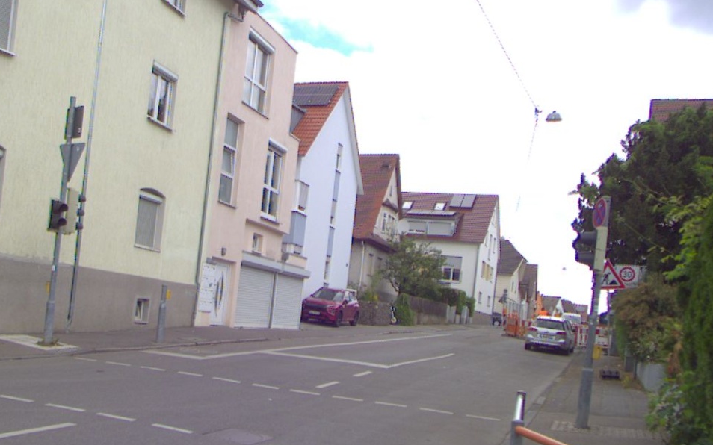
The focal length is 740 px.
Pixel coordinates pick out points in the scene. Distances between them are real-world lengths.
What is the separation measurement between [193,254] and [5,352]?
871cm

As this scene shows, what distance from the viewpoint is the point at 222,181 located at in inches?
877

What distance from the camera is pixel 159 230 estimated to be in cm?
1909

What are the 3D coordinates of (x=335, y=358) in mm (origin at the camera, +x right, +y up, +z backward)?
(-503, -3127, -17484)

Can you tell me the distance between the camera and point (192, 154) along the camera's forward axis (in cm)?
2034

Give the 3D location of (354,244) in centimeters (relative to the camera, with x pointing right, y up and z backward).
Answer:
(-23, -143, -4979)

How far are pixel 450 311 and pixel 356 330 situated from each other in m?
26.0

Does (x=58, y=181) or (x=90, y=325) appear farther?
(x=90, y=325)

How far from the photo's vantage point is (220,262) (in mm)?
22852

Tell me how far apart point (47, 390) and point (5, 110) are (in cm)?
722

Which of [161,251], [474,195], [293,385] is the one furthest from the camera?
[474,195]

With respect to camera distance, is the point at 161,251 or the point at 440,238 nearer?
the point at 161,251

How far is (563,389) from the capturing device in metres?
16.3

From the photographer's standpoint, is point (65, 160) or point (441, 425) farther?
point (65, 160)

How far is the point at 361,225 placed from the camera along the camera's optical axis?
5039 centimetres

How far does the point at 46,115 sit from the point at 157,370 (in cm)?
616

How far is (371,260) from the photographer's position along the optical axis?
50.9 m

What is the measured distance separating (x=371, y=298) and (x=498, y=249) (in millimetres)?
36545

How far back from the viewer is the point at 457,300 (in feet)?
197

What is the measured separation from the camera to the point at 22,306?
14.4 meters

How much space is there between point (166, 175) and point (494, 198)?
189 feet

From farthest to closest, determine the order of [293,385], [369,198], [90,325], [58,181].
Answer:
[369,198] > [90,325] > [58,181] > [293,385]

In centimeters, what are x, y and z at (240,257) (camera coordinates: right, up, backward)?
(-377, -109, -2362)
